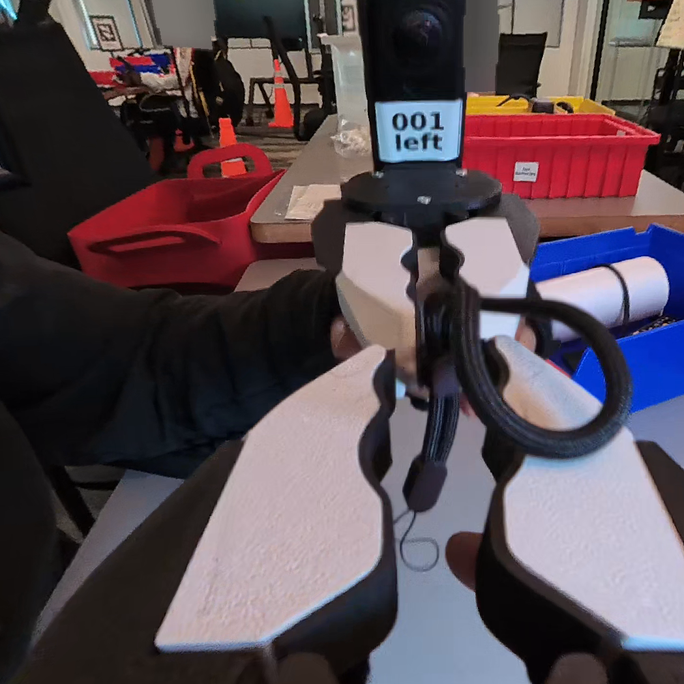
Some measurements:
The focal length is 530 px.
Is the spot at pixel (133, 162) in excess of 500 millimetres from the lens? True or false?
True.

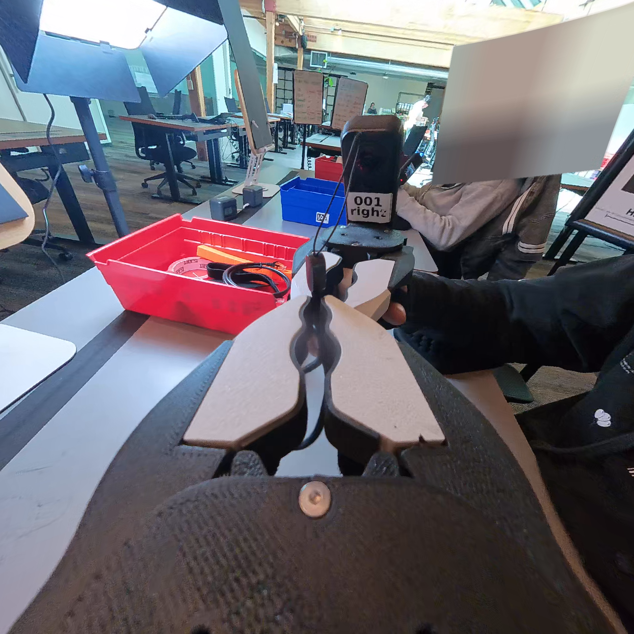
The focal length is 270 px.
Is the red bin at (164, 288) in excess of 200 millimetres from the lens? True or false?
True.

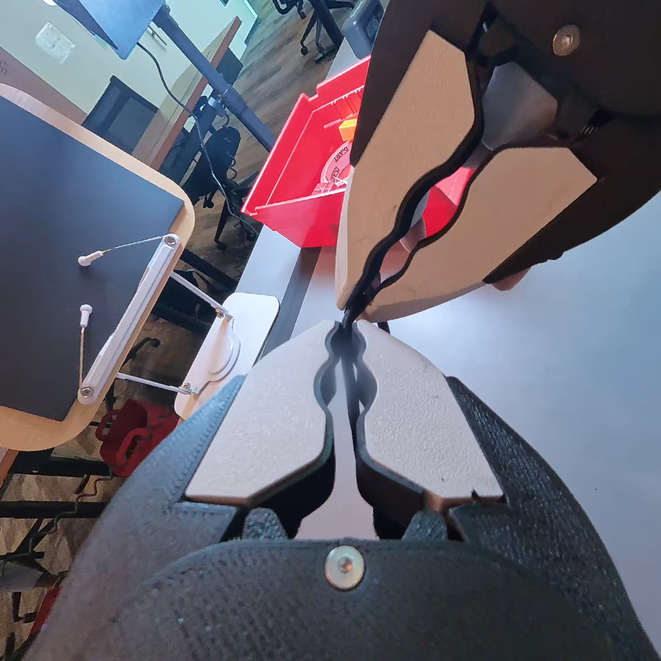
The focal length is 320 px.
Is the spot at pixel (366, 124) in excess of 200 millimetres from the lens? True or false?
False.

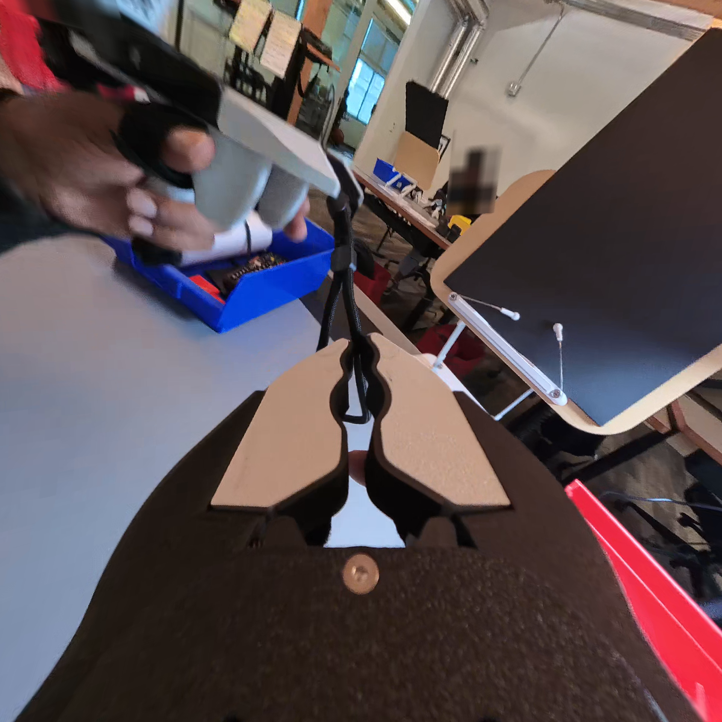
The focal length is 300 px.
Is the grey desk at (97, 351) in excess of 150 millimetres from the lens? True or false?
True.

